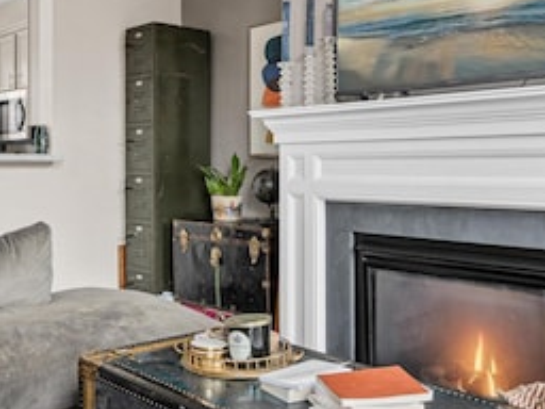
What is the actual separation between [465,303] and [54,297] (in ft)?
5.55

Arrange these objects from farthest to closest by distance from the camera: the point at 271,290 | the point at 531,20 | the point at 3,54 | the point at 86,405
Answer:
the point at 3,54 > the point at 271,290 > the point at 531,20 > the point at 86,405

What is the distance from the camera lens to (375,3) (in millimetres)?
2957

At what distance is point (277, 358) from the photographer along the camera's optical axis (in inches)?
73.0

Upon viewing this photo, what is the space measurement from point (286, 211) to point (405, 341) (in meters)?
0.77

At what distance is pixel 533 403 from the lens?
2.36 metres

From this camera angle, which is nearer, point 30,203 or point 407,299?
point 407,299

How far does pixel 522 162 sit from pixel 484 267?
413 millimetres

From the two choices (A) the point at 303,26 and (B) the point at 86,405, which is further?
(A) the point at 303,26

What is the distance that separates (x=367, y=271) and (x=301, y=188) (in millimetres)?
472

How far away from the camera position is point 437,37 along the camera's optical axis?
2.77 meters

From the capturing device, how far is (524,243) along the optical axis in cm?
254

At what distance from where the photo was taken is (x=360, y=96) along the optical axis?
10.1ft

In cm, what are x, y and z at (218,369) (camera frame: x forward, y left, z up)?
(178, 14, -41)

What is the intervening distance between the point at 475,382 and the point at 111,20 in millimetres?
3106

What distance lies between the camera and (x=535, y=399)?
2.37 m

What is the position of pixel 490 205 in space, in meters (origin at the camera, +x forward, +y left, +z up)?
(2.59, -0.76, 0.00)

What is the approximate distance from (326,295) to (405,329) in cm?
38

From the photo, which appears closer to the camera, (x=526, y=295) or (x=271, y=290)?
(x=526, y=295)

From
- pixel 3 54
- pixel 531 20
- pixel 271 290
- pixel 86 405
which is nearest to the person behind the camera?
pixel 86 405

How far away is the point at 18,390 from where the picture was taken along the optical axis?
2.28 m

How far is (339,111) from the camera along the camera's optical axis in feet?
9.67

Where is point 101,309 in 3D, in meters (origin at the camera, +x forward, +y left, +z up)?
(2.74, 0.68, -0.41)
